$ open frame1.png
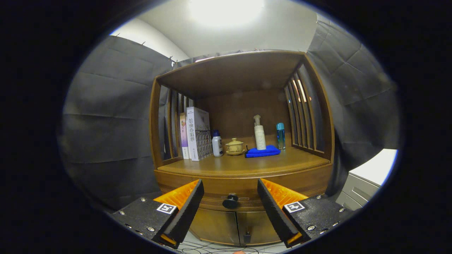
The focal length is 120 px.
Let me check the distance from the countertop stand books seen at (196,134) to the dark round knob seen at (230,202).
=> about 31.8 cm
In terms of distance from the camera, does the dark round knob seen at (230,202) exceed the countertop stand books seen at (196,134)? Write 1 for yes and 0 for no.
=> 0
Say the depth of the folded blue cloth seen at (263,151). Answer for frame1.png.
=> about 43.0 cm
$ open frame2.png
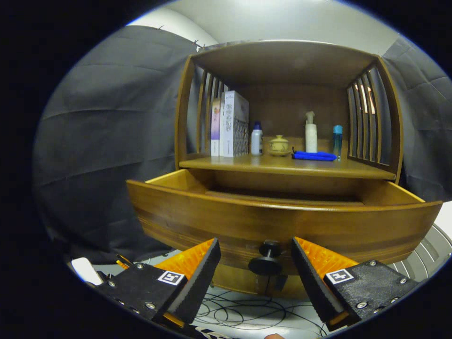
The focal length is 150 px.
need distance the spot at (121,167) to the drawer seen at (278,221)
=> about 86.9 cm
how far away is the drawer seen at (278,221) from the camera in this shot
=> about 15.3 cm
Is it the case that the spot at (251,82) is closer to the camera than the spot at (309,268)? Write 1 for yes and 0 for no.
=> 0
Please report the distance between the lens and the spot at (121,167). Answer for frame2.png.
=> about 72.0 cm
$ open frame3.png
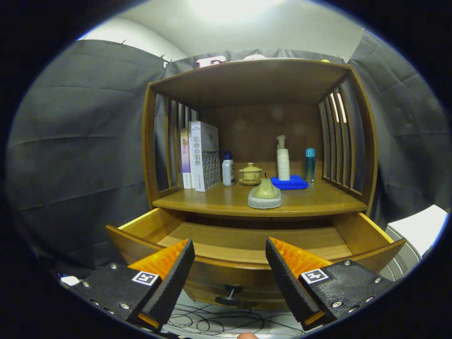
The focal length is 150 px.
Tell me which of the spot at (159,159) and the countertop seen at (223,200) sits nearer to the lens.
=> the countertop seen at (223,200)
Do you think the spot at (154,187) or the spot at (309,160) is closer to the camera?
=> the spot at (154,187)
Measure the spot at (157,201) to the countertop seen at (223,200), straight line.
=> about 17.9 cm
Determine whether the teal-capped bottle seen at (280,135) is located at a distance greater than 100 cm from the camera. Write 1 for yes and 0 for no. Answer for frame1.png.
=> 0
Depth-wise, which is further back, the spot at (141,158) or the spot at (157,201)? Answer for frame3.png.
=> the spot at (141,158)
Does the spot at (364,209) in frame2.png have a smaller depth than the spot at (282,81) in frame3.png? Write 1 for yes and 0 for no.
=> 1
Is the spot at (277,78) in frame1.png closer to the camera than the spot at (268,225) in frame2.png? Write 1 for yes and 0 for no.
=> 0
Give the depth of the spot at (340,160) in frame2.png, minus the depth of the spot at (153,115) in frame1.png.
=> 8.3 cm
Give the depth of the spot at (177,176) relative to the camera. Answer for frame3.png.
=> about 50.8 cm
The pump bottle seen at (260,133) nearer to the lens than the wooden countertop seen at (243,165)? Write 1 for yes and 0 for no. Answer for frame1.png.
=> 0
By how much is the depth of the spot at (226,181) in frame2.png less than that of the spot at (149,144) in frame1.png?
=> 26.3 cm
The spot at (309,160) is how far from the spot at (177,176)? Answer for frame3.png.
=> about 46.1 cm
